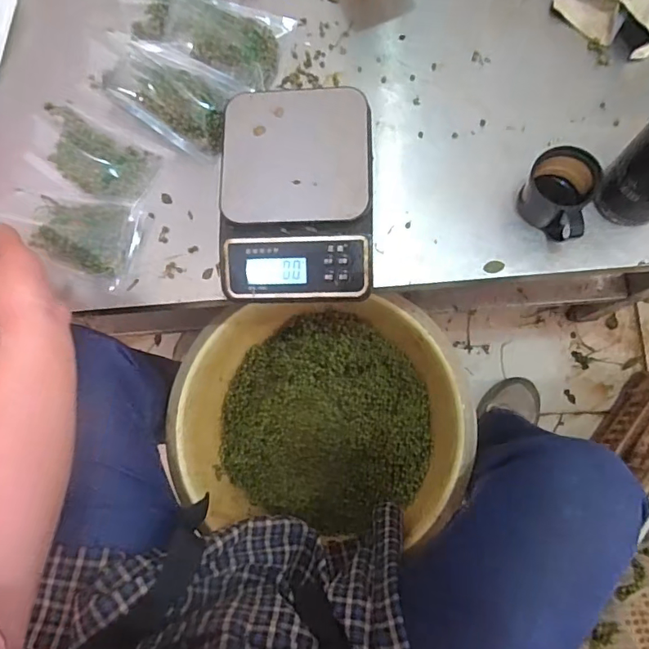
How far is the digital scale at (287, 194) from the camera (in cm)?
48.2
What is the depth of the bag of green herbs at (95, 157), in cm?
52.5
